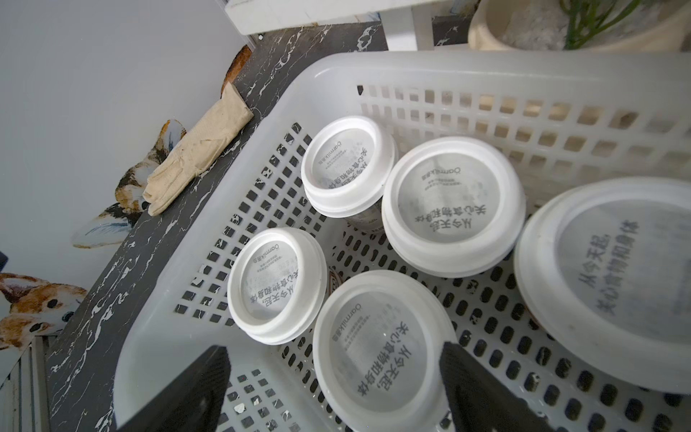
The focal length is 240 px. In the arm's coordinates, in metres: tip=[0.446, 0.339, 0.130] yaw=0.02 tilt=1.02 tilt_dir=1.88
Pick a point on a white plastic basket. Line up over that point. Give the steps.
White plastic basket: pixel (586, 117)
Going straight down, the gripper lands at: (363, 356)
Offset right in the picture ≈ 0.115 m
Offset up in the picture ≈ 0.090 m
Picture right, in the arm's axes = (cos(yaw), sin(yaw)) = (cos(0.02), sin(0.02)) = (1.000, 0.020)
Picture up, in the arm's axes = (-sin(yaw), cos(yaw)) = (-0.020, 1.000)
Move = offset right · picture right + offset up · picture up = 0.115 · (1.000, 0.020) + 0.090 · (-0.020, 1.000) = (0.113, 0.092) m
New position = tip + move = (0.446, 0.339) + (0.113, 0.092) = (0.559, 0.431) m
Distance to move = √(0.113² + 0.092²) = 0.146 m
Lined up before moving (within 0.02 m)? 0.146 ≥ 0.02, so no
